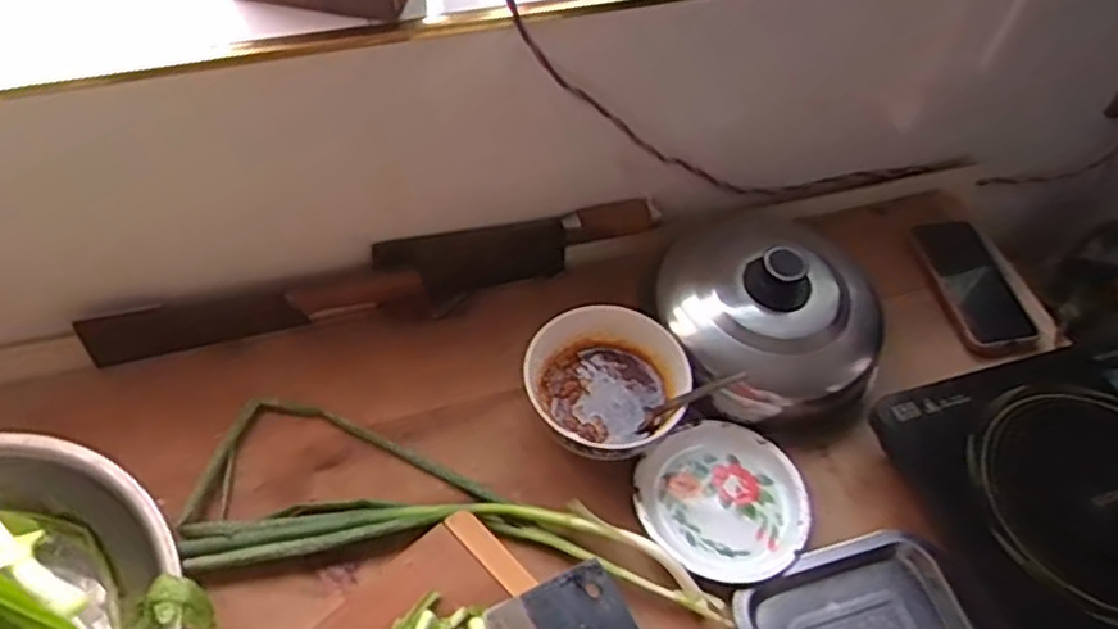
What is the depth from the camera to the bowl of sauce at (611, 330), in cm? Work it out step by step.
Edges: (522, 380), (692, 380)
Real span across the view: about 14.9 cm
Span in the image = 692 - 522 = 170 px
Focal length: about 830 px
Distance = focal length * real span / span in the image = 830 * 14.9 / 170 = 72.7 cm
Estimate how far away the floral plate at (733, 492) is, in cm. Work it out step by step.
Edges: (633, 502), (810, 502)
Real span across the view: about 15.0 cm
Span in the image = 810 - 633 = 177 px
Distance = focal length * real span / span in the image = 830 * 15.0 / 177 = 70.3 cm
